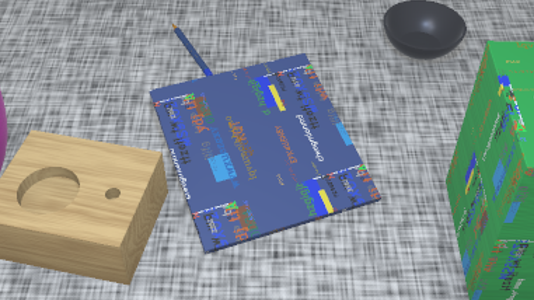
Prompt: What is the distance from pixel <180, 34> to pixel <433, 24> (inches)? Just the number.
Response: 11.2

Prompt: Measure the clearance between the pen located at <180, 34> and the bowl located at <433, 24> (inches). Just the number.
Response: 7.5

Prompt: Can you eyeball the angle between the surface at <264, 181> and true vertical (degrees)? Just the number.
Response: 81

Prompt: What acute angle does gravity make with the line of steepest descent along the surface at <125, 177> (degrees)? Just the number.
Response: 90

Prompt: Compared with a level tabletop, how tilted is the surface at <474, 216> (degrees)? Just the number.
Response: 90

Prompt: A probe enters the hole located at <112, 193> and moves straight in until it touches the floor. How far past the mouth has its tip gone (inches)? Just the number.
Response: 0.5

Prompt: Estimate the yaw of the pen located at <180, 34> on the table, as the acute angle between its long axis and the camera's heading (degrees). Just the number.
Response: 29

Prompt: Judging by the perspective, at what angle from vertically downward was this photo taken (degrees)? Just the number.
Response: 43

